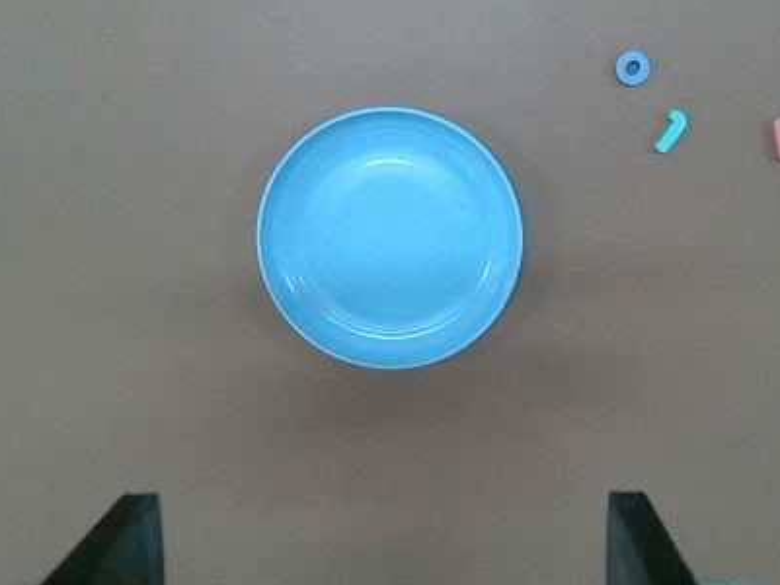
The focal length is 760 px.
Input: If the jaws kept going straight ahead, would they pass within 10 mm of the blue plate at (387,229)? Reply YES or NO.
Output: NO
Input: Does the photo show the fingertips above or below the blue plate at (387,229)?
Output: In the photo, the fingertips are below the blue plate at (387,229).
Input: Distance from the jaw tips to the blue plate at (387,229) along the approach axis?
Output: Still 42.1 cm.
